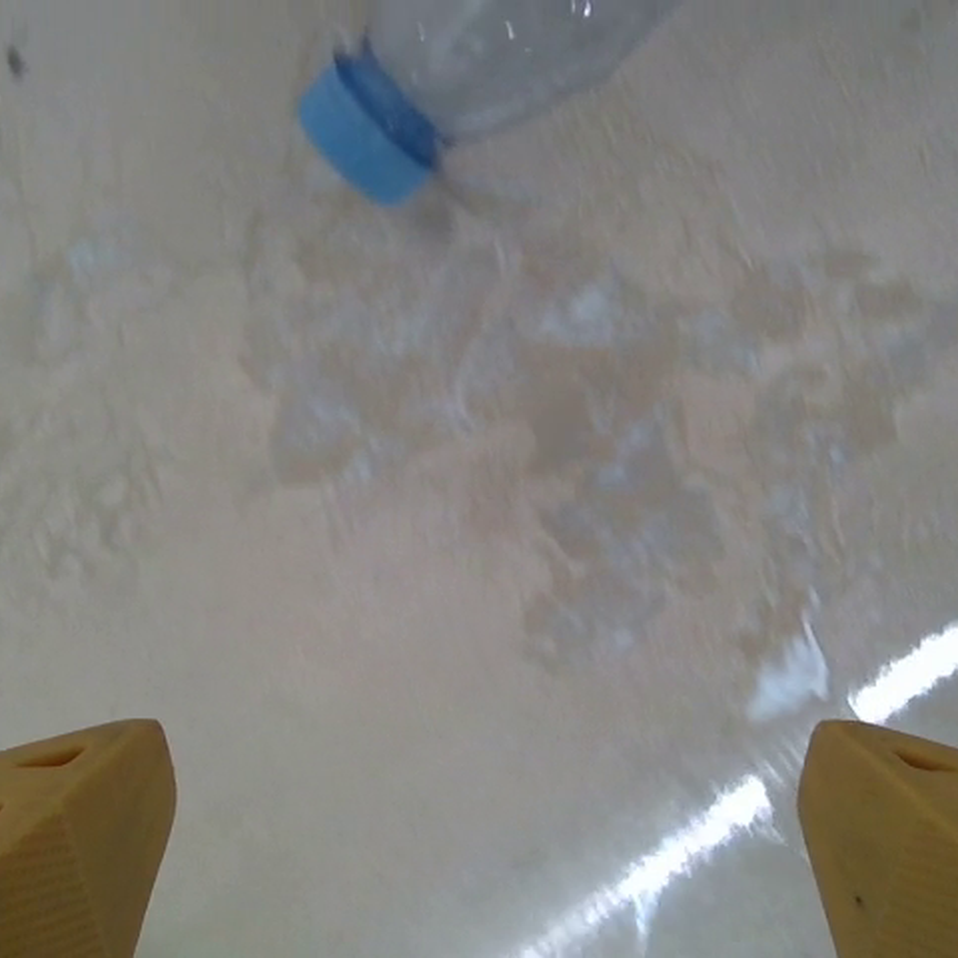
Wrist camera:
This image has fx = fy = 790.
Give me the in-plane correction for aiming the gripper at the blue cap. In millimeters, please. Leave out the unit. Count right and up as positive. (-25, 61)
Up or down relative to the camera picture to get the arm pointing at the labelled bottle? up
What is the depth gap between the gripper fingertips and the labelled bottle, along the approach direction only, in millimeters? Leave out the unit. 146
